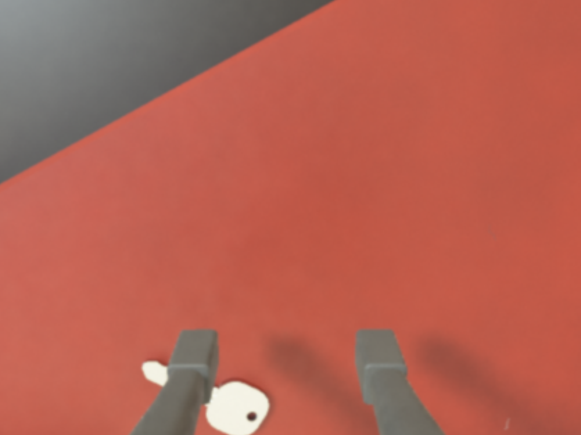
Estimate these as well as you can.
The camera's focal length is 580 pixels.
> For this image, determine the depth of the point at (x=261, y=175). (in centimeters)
18.0
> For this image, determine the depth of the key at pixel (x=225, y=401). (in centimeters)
19.3
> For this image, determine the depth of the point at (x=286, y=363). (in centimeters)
19.6
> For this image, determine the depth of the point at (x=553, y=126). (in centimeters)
18.8
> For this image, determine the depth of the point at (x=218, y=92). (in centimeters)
17.2
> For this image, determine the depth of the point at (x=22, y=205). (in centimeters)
17.3
